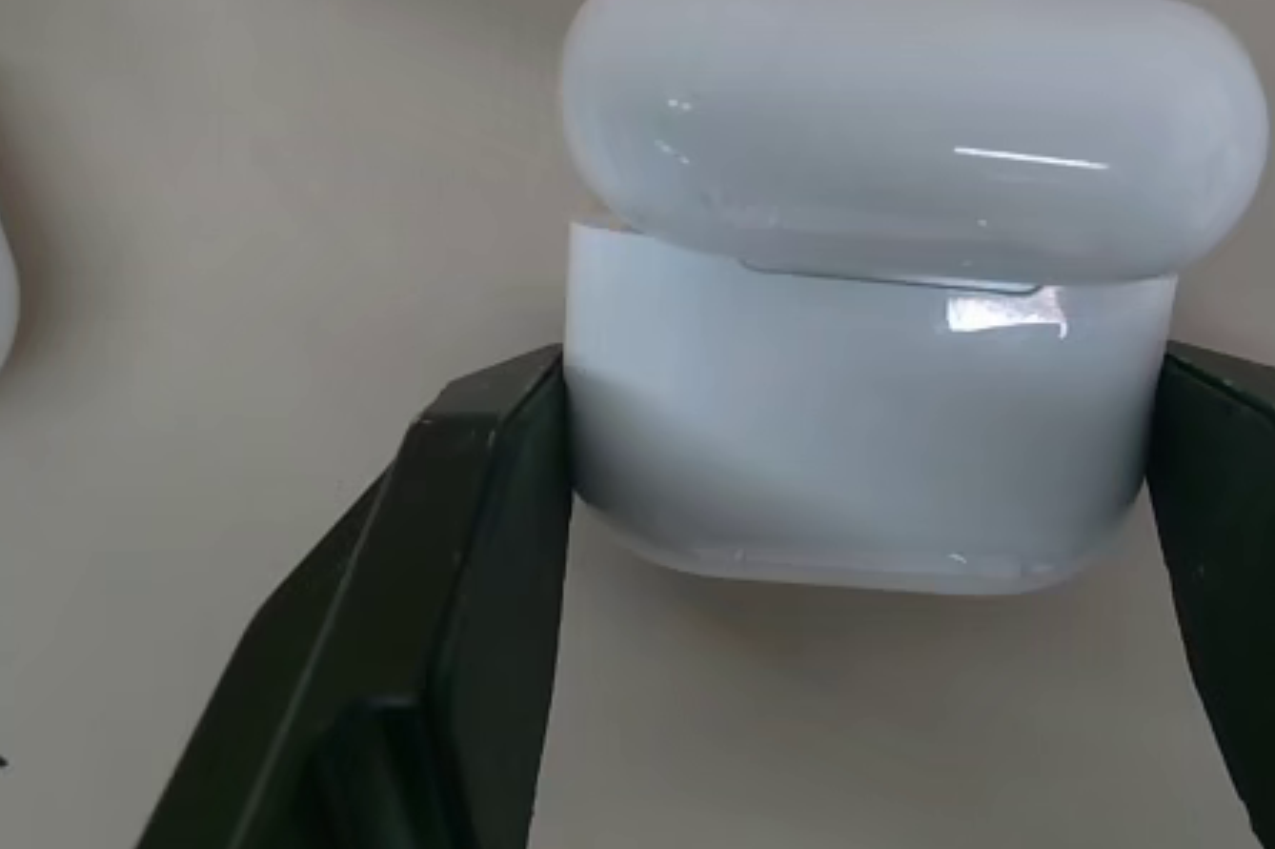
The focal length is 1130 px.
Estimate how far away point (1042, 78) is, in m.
0.075
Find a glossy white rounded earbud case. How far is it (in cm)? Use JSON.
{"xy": [913, 204], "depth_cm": 7.7}
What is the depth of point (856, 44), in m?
0.078
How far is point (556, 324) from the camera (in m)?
0.094
